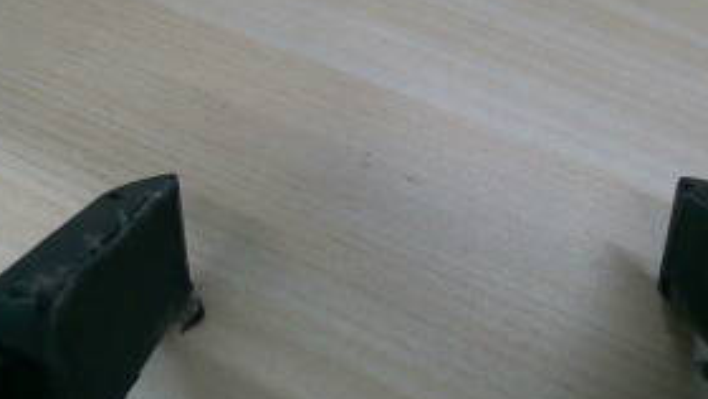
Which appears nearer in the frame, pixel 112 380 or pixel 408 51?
pixel 112 380

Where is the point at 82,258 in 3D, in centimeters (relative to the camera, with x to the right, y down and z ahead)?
(-3.0, 0.7, 6.2)

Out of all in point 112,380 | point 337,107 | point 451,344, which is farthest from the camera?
point 337,107

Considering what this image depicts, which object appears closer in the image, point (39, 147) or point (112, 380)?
point (112, 380)

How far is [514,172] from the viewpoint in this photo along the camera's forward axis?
0.364 feet

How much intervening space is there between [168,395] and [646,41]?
4.93 inches

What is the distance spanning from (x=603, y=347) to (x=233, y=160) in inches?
3.09

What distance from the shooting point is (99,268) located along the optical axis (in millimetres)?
64

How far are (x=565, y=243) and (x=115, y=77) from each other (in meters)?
0.102

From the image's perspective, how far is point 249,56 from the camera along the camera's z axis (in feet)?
0.411

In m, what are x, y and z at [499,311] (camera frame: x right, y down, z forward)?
(0.026, 0.020, 0.099)

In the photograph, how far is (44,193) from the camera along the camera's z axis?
0.112 meters

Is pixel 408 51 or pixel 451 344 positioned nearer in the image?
pixel 451 344

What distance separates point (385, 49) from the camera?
4.93 inches

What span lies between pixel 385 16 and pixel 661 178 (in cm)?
7.1

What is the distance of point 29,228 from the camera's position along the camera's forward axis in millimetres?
109

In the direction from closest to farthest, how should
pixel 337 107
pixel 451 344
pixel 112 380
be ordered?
pixel 112 380 → pixel 451 344 → pixel 337 107

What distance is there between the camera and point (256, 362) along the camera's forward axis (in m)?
0.097

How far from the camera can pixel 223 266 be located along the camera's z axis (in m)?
0.105

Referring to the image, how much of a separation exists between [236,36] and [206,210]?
0.145 feet

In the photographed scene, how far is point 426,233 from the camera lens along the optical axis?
0.106 meters

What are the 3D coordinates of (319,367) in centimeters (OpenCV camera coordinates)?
(-0.6, 2.9, 9.6)

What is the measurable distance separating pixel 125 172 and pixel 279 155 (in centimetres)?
3.1
